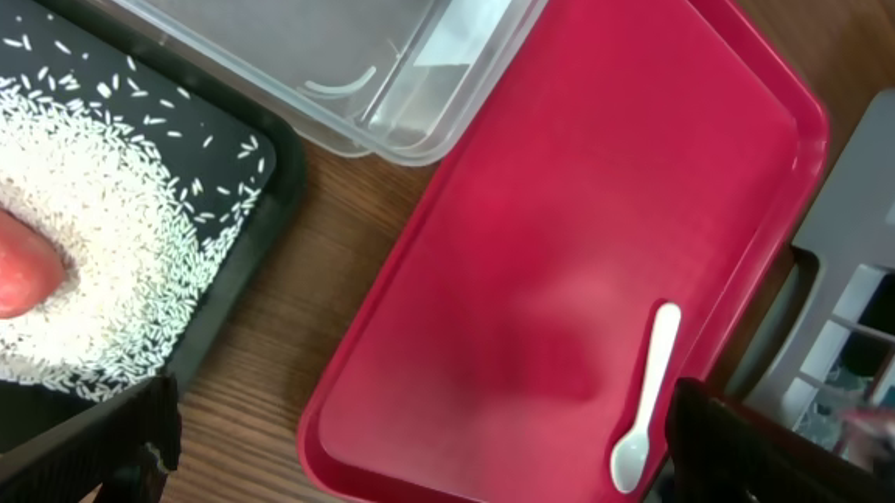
Along the direction of approach, how far does the spoon at (631, 450) lie ahead of the tips in centimetres? Roughly is fine.
=> 21 cm.
what sideways move puts the gripper in line with the spoon at (631, 450) in centimetres? Roughly is fine.
=> Right: 16 cm.
To line the tool tip up with the spoon at (631, 450), do you move up or down in the image?
=> Down.
